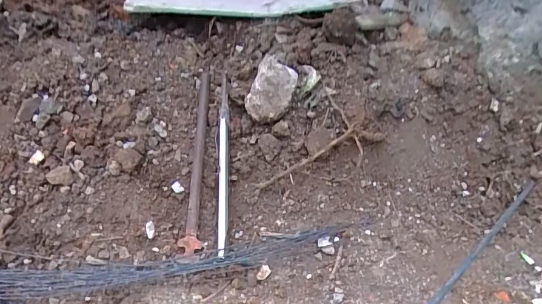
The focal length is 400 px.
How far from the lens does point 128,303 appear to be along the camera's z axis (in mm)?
755

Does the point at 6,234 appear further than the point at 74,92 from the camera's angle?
No

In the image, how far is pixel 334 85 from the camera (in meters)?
0.938

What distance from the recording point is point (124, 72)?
0.934 metres

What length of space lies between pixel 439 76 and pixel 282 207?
47.5cm

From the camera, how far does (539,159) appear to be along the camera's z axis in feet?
3.057

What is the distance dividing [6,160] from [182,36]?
1.706 feet

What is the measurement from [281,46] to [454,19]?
1.201 metres

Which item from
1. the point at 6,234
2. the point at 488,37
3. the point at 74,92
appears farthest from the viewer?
the point at 488,37

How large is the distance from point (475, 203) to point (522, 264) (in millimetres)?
158

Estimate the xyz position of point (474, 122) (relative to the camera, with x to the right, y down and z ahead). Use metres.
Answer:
(0.470, -0.068, 0.931)

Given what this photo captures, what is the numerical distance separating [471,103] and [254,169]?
1.728 feet

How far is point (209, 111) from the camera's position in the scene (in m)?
0.917

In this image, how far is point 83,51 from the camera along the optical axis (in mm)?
945

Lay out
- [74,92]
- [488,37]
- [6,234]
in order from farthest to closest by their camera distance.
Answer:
[488,37] > [74,92] > [6,234]

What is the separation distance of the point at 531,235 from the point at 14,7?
51.75 inches

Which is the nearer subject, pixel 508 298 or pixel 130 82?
pixel 508 298

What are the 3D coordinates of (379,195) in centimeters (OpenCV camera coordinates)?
(23.8, 9.6, 88.5)

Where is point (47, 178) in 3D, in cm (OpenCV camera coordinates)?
(-45.5, 5.4, 82.1)

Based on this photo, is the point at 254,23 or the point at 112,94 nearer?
the point at 112,94

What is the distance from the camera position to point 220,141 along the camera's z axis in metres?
0.901

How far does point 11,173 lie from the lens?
80.7 centimetres

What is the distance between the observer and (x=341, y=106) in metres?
0.900
